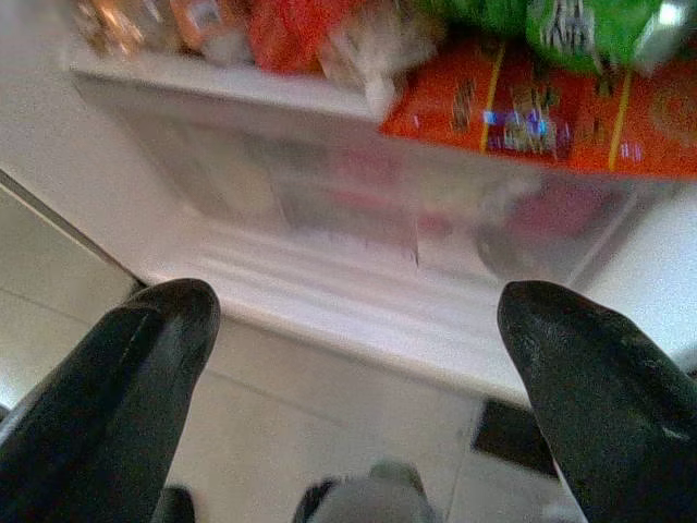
[request] From the camera's point of view, how much farther is the spot at 97,218 than the orange snack packets at 545,114? A rough figure will do. If it isn't there, say 'missing'.
[reply] 297 millimeters
